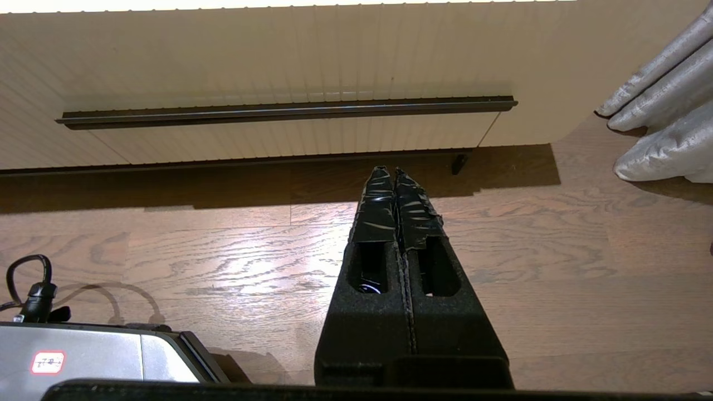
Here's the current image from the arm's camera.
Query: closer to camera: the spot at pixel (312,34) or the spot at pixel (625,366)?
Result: The spot at pixel (312,34) is closest.
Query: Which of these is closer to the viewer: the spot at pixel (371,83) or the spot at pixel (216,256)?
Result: The spot at pixel (371,83) is nearer the lens.
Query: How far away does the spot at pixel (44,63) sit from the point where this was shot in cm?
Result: Around 37.4 cm.
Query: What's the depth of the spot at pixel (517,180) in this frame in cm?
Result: Maybe 72.6 cm.
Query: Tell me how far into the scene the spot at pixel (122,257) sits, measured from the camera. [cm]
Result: Estimated at 67.2 cm.
